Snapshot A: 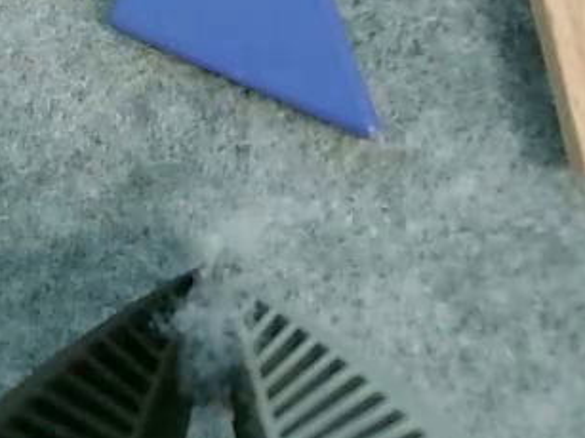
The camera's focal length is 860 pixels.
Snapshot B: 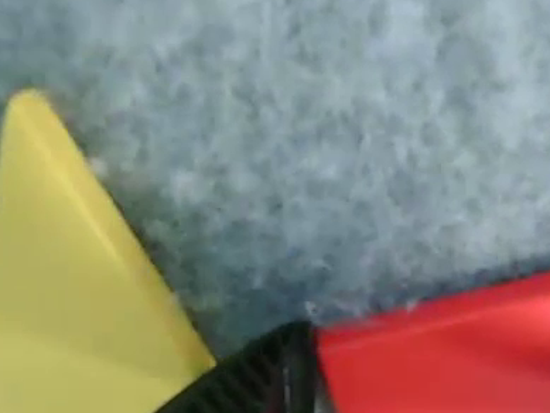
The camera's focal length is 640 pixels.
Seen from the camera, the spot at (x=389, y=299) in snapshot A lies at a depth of 14 centimeters.
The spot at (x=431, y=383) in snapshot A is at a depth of 14 centimeters.
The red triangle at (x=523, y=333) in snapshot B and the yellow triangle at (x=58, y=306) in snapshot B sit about 8 centimeters from each other.
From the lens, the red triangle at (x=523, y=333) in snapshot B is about 10 centimeters away.
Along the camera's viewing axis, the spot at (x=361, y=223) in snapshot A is 14 centimeters out.
